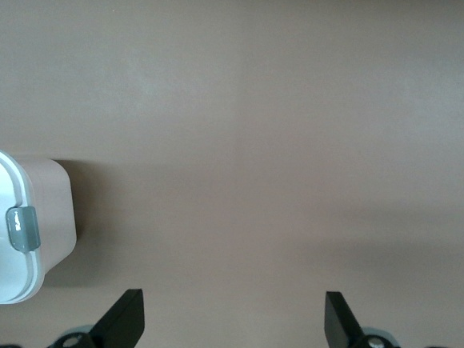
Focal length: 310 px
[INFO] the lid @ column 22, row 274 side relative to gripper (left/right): left
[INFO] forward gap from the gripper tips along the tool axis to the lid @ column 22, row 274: 28.0 centimetres
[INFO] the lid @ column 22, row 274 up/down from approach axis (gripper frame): down: 10.1 centimetres
